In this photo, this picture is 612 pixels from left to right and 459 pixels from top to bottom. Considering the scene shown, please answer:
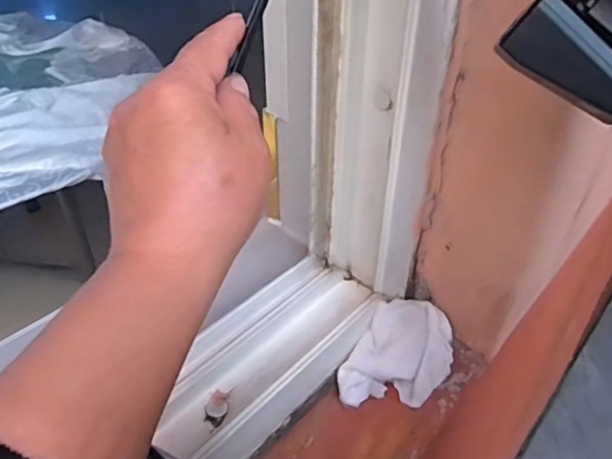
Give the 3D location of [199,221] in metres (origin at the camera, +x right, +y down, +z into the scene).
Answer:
(-0.041, -0.003, 0.214)

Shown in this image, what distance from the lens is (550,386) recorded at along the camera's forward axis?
1682mm

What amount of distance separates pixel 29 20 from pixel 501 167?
246.2cm

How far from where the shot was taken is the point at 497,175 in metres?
0.41

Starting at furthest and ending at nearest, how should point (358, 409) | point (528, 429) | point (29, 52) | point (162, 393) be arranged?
point (29, 52) → point (528, 429) → point (358, 409) → point (162, 393)

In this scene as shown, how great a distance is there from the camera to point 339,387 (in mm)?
458

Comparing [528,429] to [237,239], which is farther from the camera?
[528,429]

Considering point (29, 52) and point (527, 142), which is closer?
point (527, 142)

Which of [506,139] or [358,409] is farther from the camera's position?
[358,409]

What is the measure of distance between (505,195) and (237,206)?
0.855ft

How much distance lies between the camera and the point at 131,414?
19.3cm

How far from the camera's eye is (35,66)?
1.98m

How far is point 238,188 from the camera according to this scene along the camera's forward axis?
0.23 m

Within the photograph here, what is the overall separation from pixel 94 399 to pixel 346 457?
0.29 m

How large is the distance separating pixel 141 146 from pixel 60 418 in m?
0.10

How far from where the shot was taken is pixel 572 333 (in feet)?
6.01

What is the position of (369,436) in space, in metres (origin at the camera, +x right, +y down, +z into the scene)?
(0.052, 0.169, 0.437)

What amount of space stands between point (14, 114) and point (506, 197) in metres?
1.55

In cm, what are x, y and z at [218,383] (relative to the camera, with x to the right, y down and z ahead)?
(-6.8, 12.1, 42.8)

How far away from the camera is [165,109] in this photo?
8.69 inches

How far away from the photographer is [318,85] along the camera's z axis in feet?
1.40

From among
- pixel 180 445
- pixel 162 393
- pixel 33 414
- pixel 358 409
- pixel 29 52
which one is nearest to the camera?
pixel 33 414
